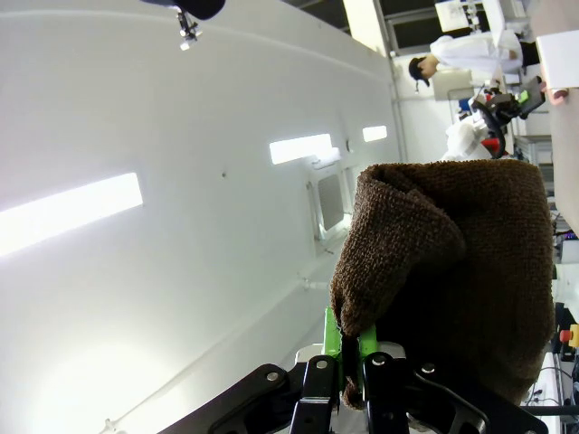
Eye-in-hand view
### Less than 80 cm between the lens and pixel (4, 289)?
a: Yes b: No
b

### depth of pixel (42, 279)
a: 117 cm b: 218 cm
a

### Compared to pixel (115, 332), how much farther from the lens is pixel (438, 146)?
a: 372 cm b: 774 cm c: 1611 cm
a

